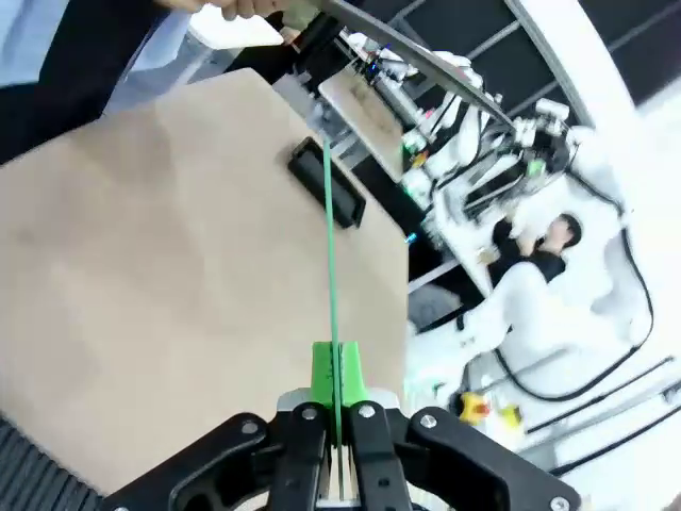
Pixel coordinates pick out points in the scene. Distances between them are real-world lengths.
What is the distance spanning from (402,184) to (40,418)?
182.6cm

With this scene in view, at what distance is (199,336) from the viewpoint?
355 millimetres

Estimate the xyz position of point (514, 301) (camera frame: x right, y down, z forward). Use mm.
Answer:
(427, 99, 877)

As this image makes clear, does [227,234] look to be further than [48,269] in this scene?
Yes

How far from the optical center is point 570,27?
8.701ft

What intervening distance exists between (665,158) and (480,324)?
156.44 inches

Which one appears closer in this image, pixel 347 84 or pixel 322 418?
pixel 322 418

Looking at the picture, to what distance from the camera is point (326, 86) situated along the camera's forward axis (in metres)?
1.686

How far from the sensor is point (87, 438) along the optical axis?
8.50 inches

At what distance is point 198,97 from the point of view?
22.72 inches

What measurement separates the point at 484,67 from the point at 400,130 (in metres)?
1.558

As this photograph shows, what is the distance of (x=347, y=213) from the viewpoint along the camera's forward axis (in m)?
0.761

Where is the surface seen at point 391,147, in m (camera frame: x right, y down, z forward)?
(0.279, -0.624, 2.045)

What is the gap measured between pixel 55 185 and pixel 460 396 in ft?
3.634

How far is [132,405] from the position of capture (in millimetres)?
261

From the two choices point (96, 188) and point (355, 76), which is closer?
point (96, 188)

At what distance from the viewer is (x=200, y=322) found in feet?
1.201
